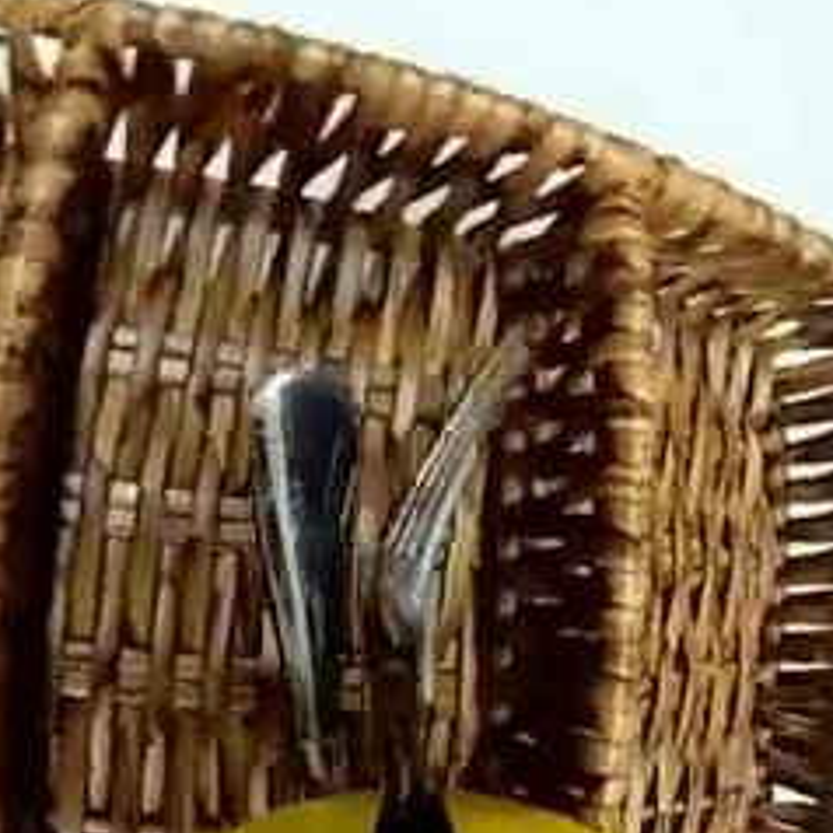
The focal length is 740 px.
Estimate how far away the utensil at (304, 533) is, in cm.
12.5
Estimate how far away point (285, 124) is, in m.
0.10
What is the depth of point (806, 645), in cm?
15.2
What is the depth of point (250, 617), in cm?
12.1
